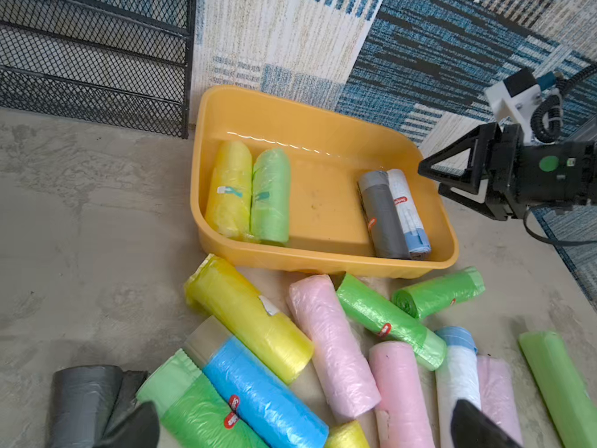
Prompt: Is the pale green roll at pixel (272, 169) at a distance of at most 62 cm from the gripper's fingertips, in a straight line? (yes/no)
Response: yes

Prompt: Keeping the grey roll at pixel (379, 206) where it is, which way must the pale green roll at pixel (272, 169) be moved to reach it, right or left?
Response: right

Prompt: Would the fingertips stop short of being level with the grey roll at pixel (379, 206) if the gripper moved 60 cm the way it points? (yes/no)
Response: no

